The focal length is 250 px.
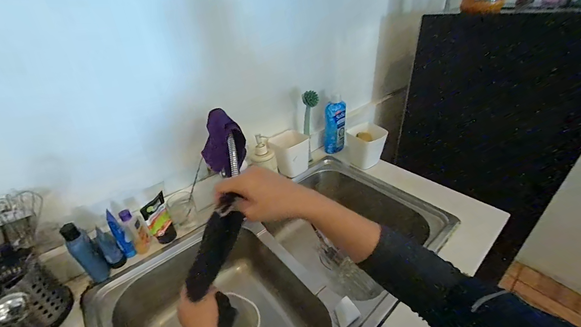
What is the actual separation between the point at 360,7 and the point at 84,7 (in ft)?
2.83

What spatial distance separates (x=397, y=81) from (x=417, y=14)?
0.28 metres

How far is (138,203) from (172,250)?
15.3 centimetres

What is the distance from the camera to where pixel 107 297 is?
555mm

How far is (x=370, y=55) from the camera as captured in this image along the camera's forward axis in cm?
105.7

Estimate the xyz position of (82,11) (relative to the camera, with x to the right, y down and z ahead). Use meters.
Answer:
(-0.511, -0.373, 0.620)

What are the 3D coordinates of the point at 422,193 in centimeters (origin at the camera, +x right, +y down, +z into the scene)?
(46.9, 10.8, 89.5)

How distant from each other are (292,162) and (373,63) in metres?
0.60

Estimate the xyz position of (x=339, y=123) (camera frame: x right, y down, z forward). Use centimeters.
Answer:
(18.1, -14.7, 91.9)

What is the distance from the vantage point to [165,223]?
0.66m

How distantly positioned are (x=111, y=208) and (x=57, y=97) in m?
0.29

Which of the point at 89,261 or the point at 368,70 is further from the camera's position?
the point at 368,70

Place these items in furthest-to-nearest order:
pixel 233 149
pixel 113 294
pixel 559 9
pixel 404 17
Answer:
pixel 404 17, pixel 559 9, pixel 113 294, pixel 233 149

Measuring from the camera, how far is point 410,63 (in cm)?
111.9

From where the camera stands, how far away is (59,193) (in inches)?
22.19

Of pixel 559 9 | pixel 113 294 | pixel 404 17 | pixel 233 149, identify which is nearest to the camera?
pixel 233 149

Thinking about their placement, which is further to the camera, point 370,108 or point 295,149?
point 370,108

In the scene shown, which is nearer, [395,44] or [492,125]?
[492,125]

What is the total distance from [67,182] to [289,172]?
0.58m

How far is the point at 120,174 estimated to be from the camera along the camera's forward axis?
2.159 ft

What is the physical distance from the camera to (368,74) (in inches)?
43.34

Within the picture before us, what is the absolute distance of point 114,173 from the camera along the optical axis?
64.7 cm

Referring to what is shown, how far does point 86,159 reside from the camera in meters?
0.61
